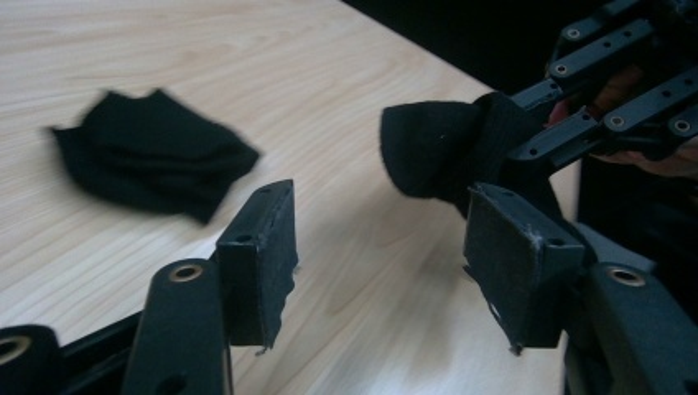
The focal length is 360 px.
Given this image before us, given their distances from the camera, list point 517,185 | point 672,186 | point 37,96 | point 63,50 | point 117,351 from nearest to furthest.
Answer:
1. point 117,351
2. point 517,185
3. point 37,96
4. point 63,50
5. point 672,186

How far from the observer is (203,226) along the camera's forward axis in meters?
0.190

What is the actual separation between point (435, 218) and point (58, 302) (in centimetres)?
21.6

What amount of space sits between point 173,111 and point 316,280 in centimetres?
12.6

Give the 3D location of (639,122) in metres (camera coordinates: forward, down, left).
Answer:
(0.143, -0.030, -0.117)

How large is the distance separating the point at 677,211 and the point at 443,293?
13.39 inches

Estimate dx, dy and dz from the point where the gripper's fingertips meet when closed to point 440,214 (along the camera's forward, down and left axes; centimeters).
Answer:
(15.1, 0.5, -5.8)

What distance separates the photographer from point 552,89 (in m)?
0.159

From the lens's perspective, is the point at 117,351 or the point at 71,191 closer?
the point at 117,351

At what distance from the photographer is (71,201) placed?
0.175 m

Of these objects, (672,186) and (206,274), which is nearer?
(206,274)

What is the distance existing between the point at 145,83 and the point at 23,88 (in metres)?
0.067

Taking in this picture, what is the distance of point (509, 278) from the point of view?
81mm

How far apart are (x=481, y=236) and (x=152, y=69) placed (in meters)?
0.275

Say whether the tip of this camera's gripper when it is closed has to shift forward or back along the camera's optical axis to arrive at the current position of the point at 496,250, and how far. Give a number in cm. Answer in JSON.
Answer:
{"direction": "back", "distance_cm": 2.7}

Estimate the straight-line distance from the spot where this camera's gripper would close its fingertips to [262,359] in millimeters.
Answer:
88

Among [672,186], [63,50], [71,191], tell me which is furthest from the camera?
[672,186]

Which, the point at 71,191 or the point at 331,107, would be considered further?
the point at 331,107

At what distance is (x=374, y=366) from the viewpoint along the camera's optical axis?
16.9 centimetres

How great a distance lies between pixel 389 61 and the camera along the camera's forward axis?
445 mm

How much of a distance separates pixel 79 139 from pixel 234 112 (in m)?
0.110

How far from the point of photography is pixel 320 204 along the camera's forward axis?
9.06 inches

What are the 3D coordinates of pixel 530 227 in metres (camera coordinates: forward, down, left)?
(0.076, 0.006, -0.039)

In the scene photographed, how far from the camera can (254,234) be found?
7.6cm

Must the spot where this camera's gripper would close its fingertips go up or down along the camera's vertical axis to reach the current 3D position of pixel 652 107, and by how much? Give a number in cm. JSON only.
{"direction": "up", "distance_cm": 4.4}

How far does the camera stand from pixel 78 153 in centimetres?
16.9

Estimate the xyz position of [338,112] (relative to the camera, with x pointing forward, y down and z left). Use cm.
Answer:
(31.6, -7.5, 1.0)
